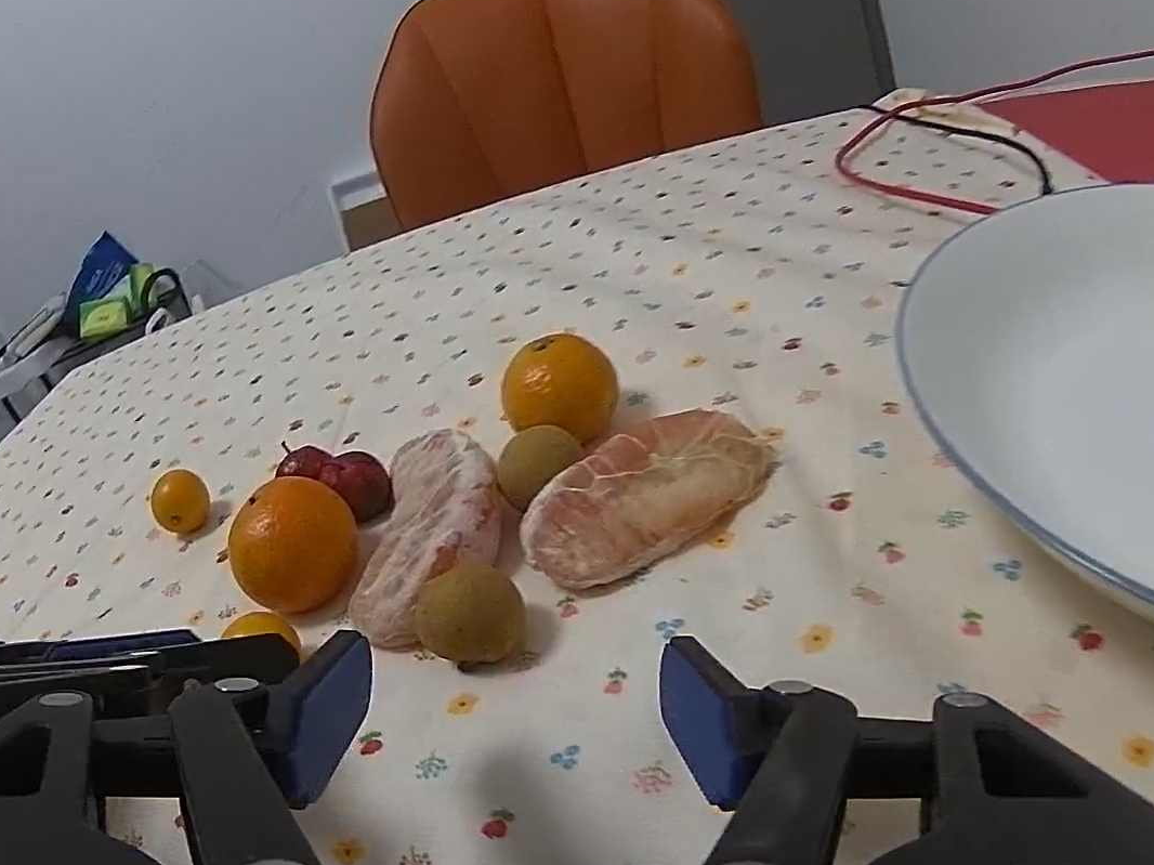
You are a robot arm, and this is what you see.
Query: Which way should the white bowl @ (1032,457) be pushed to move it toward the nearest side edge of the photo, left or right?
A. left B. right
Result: B
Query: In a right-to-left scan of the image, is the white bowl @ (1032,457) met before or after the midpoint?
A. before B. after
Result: A
